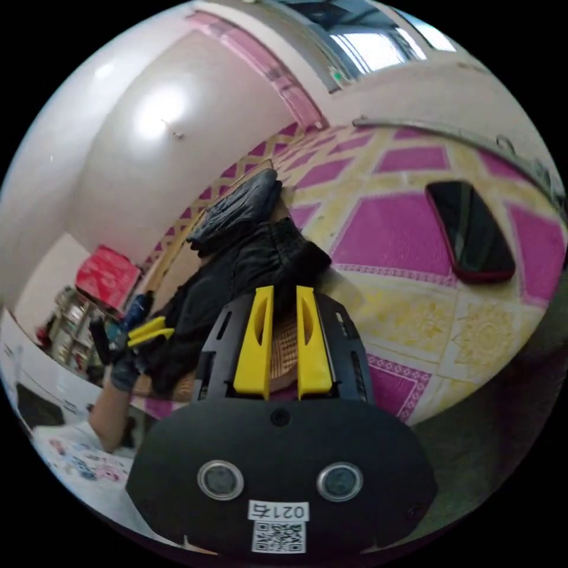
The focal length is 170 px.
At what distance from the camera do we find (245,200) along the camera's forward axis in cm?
51.1

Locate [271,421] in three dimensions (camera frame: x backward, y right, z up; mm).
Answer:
(-45, -4, -43)

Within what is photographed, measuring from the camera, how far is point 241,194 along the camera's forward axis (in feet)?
1.940

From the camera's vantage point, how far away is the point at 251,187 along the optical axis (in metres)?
0.573

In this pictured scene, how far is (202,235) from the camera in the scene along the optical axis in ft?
1.896

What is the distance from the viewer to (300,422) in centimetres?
4.5

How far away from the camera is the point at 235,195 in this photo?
0.634 meters

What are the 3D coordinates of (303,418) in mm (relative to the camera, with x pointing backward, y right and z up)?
(-45, 6, -42)

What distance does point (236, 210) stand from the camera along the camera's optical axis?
495mm

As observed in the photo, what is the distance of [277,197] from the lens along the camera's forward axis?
53.3cm

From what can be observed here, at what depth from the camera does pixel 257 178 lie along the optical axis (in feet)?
1.913
